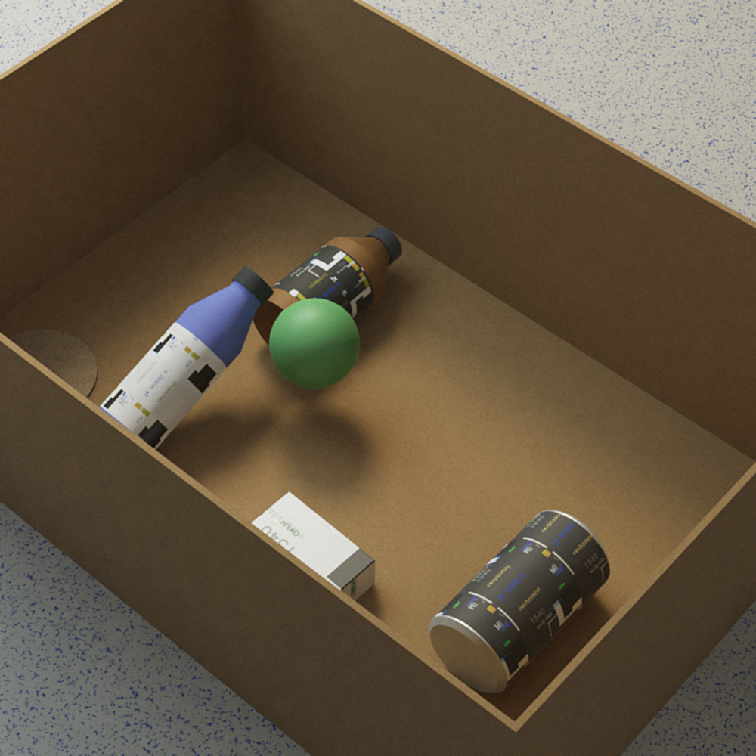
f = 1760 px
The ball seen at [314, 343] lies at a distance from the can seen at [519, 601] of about 0.8 ft.
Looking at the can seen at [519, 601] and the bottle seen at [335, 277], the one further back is the bottle.
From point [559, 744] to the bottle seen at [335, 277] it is 1.5 ft.
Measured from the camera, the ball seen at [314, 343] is 4.1 ft away.
